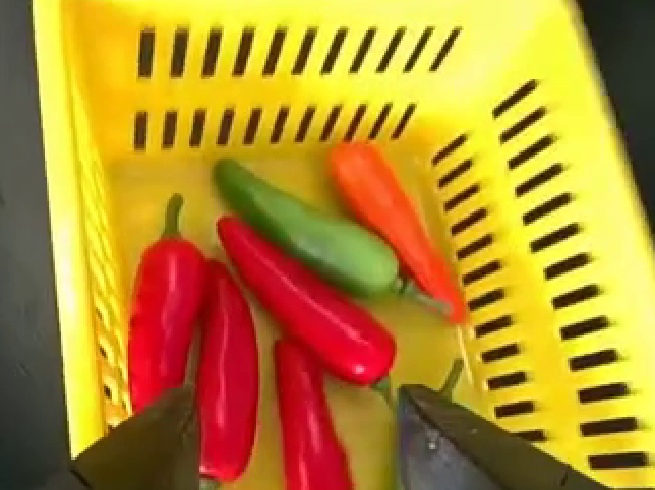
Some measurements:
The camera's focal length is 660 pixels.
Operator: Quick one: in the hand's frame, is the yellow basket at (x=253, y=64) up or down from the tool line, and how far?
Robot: up by 5.6 cm
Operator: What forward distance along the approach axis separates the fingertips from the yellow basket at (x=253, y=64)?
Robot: ~5.4 cm
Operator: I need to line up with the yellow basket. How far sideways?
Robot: left by 0.9 cm
